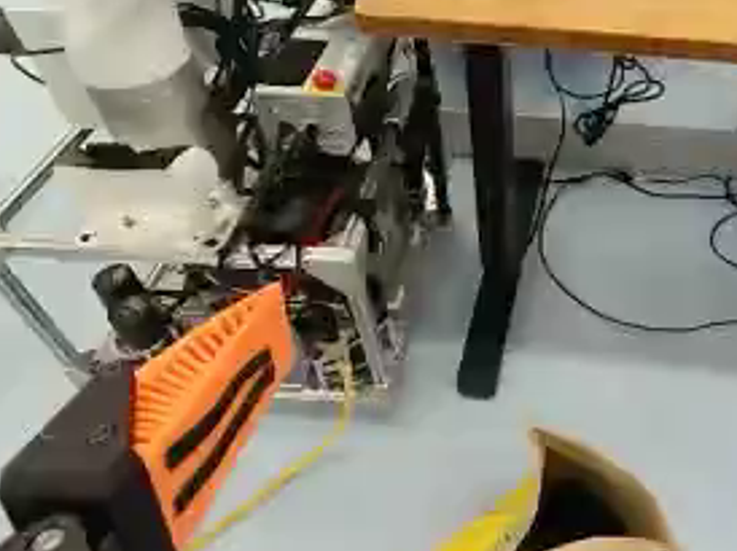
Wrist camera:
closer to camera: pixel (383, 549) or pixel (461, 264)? pixel (383, 549)
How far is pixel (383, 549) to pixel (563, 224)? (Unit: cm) ~71 centimeters
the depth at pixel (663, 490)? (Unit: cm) ~96 centimeters
